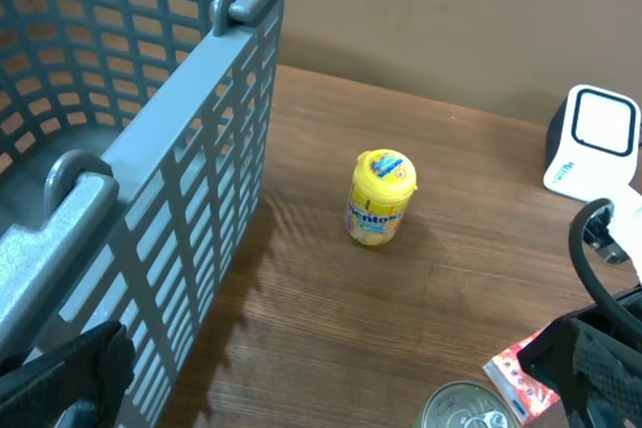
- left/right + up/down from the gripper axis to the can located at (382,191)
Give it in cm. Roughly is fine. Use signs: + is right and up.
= 3, -9
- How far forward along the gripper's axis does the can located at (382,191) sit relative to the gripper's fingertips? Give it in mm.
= 264
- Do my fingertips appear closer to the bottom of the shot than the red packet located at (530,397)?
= no
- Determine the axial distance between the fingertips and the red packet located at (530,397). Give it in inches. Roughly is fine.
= 6
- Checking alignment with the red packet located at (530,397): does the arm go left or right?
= right
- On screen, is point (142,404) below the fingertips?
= yes
